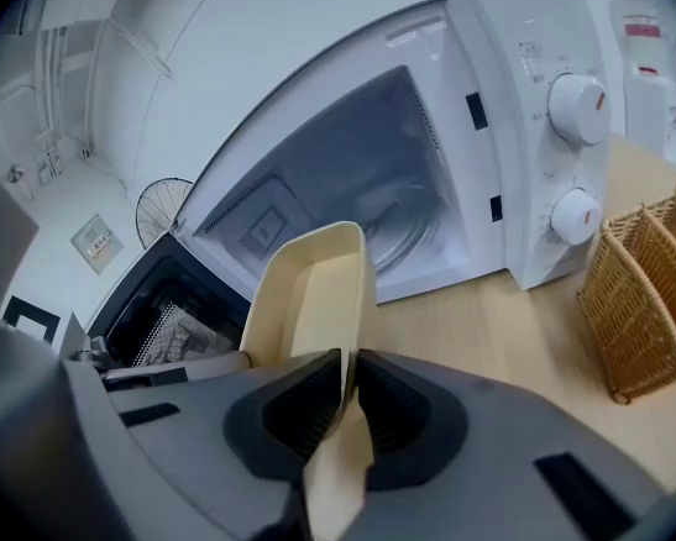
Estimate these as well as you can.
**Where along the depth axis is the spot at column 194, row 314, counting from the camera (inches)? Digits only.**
8.6

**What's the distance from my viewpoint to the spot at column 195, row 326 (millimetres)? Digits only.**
221

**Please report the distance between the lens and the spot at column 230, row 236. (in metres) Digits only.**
0.273

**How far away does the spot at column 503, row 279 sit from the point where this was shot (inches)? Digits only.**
6.8

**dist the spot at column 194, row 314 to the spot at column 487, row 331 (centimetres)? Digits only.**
35.8

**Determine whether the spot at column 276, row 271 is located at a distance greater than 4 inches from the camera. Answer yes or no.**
Yes

